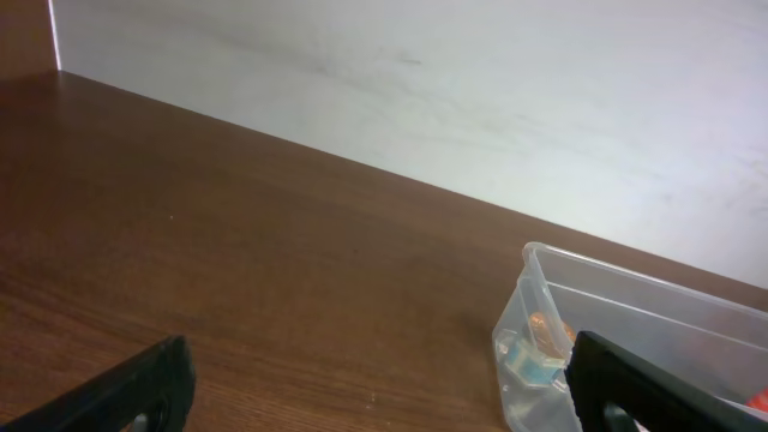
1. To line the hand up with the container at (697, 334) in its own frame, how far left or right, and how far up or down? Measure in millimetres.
right: 286 and down: 180
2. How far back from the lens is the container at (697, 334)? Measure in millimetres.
352
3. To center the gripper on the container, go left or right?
right
